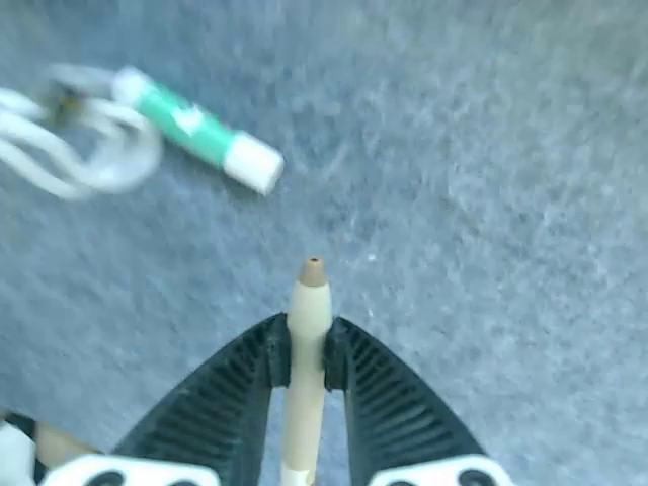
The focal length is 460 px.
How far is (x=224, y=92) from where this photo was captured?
0.717 feet

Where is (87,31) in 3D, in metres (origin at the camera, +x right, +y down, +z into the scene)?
(-0.121, -0.103, 0.222)

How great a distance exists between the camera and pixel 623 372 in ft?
0.715

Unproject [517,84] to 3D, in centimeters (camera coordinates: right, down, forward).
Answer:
(8.2, -7.2, 20.7)

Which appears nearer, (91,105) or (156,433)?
(156,433)

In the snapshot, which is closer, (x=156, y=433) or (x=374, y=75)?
(x=156, y=433)

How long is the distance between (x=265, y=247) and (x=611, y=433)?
0.191m

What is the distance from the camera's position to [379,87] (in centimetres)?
21.2

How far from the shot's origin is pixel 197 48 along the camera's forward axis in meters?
0.218

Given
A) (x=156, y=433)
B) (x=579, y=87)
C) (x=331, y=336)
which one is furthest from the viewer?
(x=579, y=87)

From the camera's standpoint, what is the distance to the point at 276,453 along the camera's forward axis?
0.807 feet

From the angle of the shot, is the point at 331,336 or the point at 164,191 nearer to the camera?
the point at 331,336

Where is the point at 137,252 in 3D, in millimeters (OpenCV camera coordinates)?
(-102, 5, 234)

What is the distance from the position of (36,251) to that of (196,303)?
8.8 centimetres

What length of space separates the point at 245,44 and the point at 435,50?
88 millimetres

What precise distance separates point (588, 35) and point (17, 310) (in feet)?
1.013

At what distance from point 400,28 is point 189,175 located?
12.1cm

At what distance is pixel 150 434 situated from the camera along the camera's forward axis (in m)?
0.083

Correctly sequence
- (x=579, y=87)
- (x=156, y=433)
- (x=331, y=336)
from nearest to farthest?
1. (x=156, y=433)
2. (x=331, y=336)
3. (x=579, y=87)

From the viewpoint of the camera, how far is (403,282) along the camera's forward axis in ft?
0.744

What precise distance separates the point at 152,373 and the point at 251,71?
0.163 meters

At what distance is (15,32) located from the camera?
22.6 cm

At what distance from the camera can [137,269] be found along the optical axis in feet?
0.773
